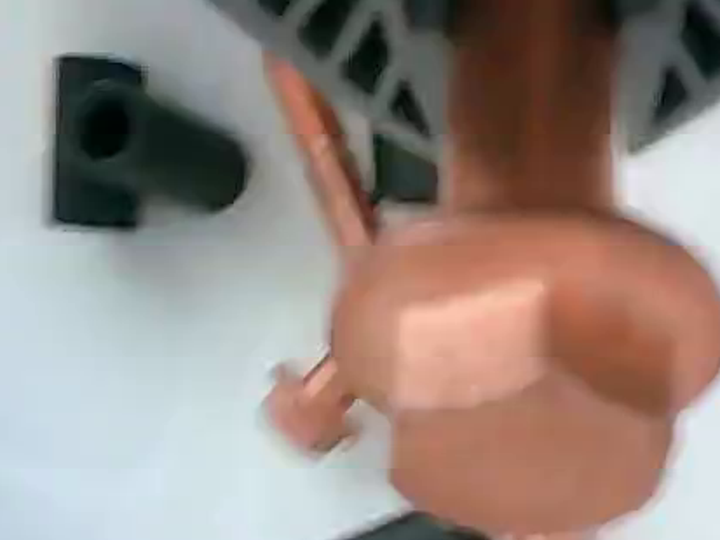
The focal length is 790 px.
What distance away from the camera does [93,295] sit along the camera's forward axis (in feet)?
0.926

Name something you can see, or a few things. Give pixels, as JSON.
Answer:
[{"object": "bolt", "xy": [532, 354]}]

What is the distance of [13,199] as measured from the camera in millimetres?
276

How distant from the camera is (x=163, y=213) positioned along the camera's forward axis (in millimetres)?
289

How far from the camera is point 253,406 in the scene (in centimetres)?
29.8

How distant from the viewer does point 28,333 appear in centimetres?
27.7

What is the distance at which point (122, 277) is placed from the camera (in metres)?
0.285

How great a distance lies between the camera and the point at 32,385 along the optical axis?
0.910ft

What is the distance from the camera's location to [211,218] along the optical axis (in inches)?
11.54
